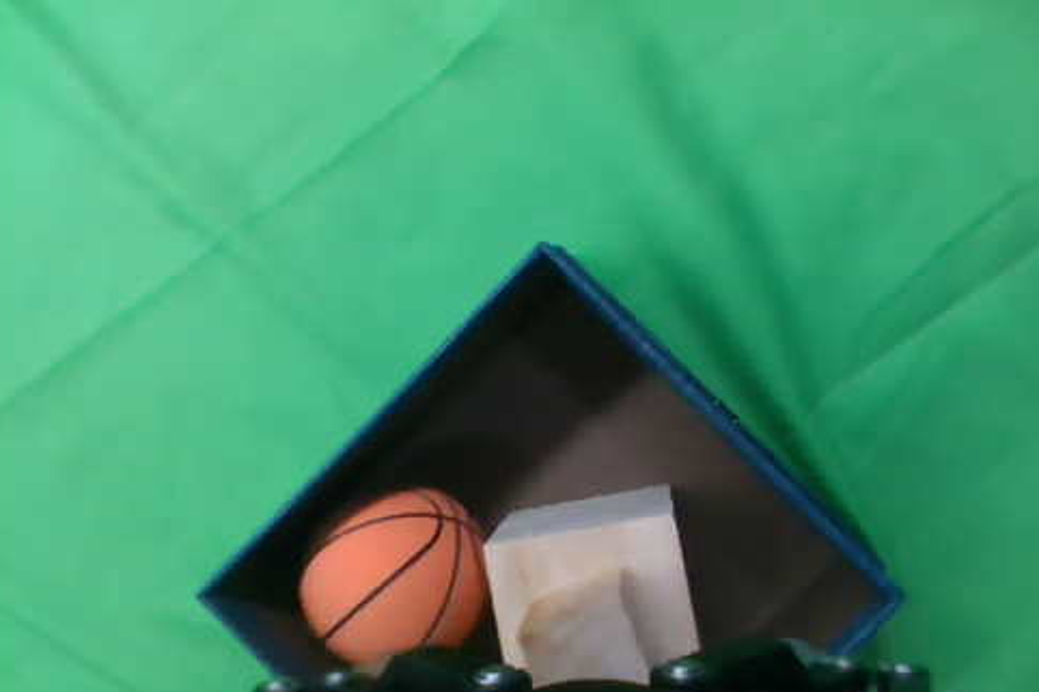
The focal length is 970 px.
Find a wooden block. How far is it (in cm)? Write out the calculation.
Position in the image: (585, 557)
Edge pixels: (494, 611), (685, 577)
Apparent size = √((685 − 494)² + (611 − 577)²) = 194 px
Physical size ≈ 5.7 cm
Distance from the camera = focal length × physical size / apparent size = 970 × 5.7 / 194 = 28.5 cm
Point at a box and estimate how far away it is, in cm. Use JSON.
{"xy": [550, 412], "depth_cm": 34.8}
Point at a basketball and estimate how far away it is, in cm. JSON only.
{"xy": [393, 583], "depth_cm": 29.1}
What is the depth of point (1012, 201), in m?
0.345
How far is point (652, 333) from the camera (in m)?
0.343
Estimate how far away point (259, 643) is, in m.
0.288
